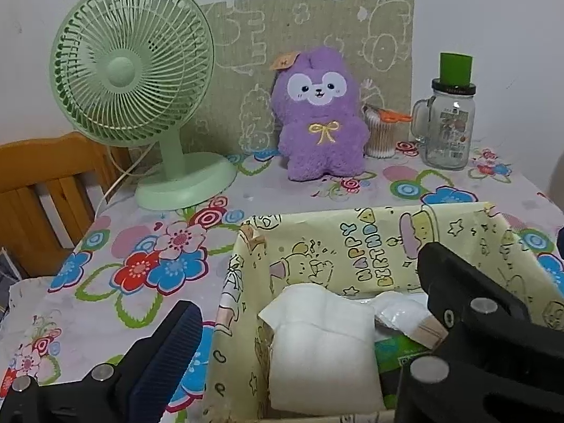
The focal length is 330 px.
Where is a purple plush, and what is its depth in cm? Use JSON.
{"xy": [318, 114], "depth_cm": 45.7}
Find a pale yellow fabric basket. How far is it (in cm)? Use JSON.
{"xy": [364, 217], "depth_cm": 23.1}
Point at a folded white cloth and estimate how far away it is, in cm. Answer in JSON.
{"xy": [323, 353], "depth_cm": 18.0}
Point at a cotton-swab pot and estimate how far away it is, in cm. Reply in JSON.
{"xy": [380, 137], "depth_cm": 52.6}
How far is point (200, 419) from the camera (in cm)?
19.0
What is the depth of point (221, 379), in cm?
12.7
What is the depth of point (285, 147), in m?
0.474
